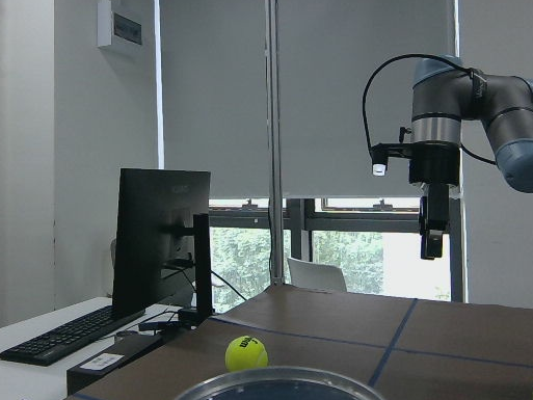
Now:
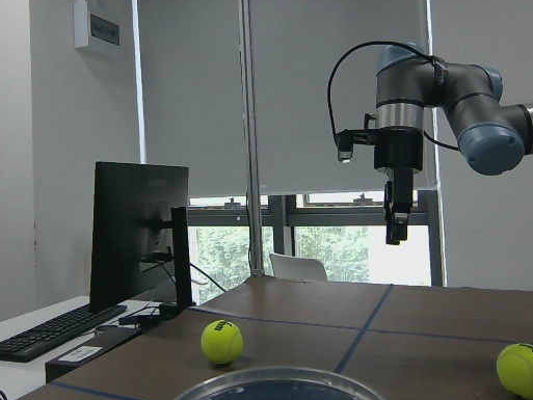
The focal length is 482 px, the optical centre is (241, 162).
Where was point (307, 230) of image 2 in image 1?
[323, 232]
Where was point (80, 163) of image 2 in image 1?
[100, 162]
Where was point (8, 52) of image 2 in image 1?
[32, 50]
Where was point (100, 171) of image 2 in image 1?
[125, 178]
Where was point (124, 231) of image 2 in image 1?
[147, 237]
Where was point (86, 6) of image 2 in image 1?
[110, 5]
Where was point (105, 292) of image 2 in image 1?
[127, 299]
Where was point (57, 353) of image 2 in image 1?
[79, 359]
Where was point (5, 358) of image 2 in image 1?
[26, 361]
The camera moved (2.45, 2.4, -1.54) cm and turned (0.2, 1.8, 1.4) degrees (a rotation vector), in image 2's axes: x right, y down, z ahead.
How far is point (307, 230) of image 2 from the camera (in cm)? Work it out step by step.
Same point in image 1: (323, 232)
Lens distortion: small
Corrected for the turn = (323, 232) rotated by (-0.2, -1.8, -1.4) degrees = (309, 232)
Disparity in x = 309 − 307 = 2 px, too small to triangulate
Estimated depth ≈ 294.3 cm
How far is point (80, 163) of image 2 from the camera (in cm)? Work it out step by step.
Same point in image 1: (100, 162)
Lens distortion: small
Corrected for the turn = (100, 162) rotated by (-0.2, -1.8, -1.4) degrees = (83, 167)
Disparity in y = 167 − 163 = 4 px, too small to triangulate
Estimated depth ≈ 257.2 cm
